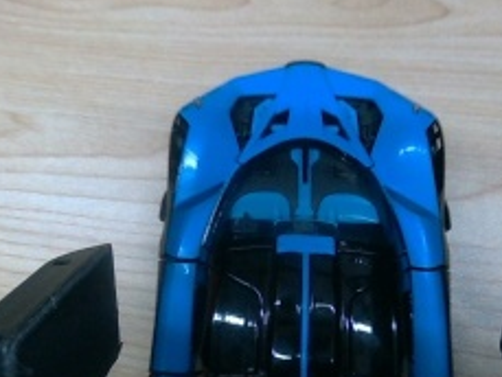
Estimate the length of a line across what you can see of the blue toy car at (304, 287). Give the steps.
Real size ≈ 5.2 cm
Edges: (158, 287), (446, 287)
Size in pixels = 446 - 158 = 288 px
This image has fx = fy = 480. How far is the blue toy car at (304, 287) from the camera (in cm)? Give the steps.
Depth = focal length × real size / size in pixels = 480 × 5.2 / 288 = 8.7 cm
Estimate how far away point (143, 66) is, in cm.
15.3
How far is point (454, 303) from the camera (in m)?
0.12
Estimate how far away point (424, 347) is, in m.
0.08
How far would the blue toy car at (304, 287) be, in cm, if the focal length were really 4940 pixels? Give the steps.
Depth = focal length × real size / size in pixels = 4940 × 5.2 / 288 = 89.2 cm
